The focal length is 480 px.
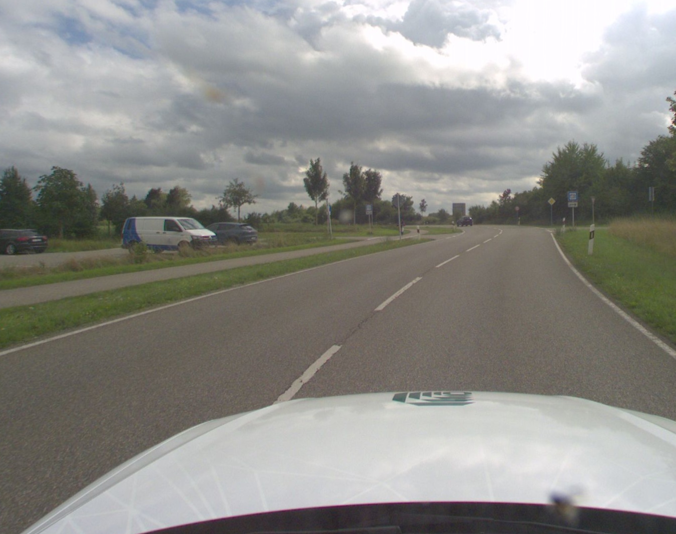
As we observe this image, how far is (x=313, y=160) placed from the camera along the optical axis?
52268 mm

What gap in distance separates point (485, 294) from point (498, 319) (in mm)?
2120

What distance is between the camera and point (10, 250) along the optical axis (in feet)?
101

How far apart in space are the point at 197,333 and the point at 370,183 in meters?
50.9

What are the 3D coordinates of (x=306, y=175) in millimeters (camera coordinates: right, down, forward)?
(-3029, -9556, 51851)

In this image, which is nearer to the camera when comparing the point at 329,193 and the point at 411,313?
the point at 411,313

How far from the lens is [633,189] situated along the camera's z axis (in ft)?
145

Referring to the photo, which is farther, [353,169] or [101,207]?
[353,169]

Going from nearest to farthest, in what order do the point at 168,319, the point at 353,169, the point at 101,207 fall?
the point at 168,319
the point at 101,207
the point at 353,169

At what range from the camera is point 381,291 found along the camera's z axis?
9.41 meters

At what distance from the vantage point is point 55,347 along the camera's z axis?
637 centimetres

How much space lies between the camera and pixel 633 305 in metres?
7.02

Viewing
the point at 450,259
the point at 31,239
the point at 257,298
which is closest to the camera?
the point at 257,298

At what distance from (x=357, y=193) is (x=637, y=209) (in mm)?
28742

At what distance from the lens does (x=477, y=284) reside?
9827 millimetres

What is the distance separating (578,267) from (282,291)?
25.1 feet

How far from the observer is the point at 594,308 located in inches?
277

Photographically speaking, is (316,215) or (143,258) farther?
(316,215)

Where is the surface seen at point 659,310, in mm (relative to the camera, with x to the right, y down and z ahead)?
(4511, 644, 6225)

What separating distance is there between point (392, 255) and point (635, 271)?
29.6 ft

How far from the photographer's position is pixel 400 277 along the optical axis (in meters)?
11.3

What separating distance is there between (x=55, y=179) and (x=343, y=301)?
32.6m

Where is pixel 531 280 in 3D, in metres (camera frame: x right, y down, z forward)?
(4.21, 0.32, 9.99)
